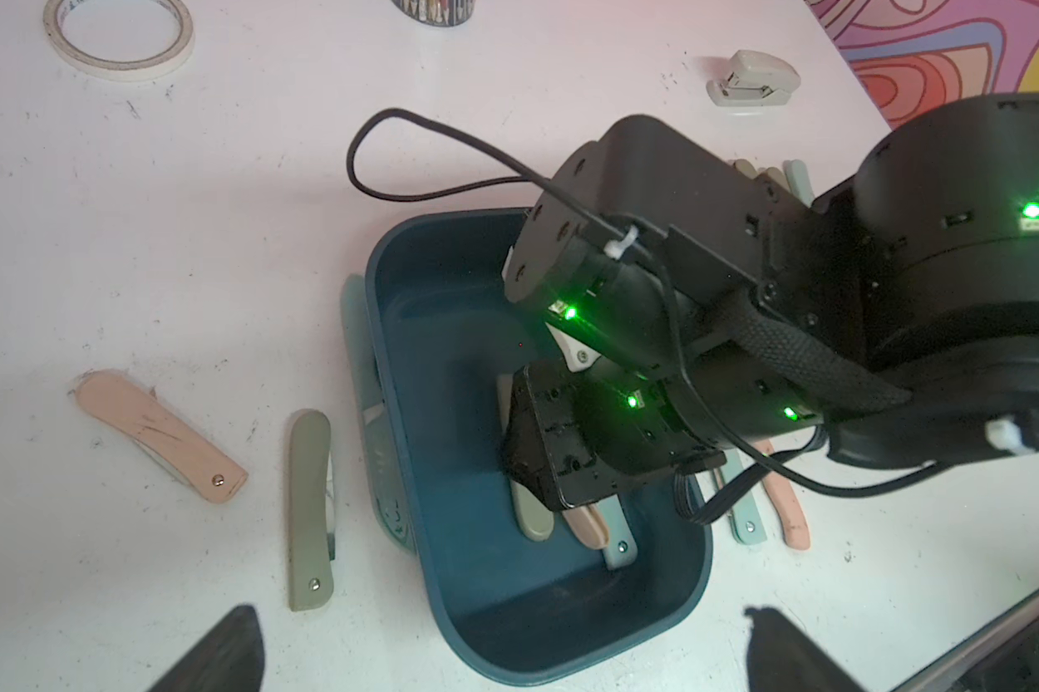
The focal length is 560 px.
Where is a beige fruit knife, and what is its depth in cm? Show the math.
Position in the image: (110, 398)
Edges: (85, 377), (238, 488)
Apparent span = √((238 − 85)² + (488 − 377)²) = 189 px
Real span ≈ 10.2 cm
Depth = focal length × real span / apparent span = 560 × 10.2 / 189 = 30.2 cm
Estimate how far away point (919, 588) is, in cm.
40.5
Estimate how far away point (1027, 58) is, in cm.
60.4
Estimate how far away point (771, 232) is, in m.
0.17
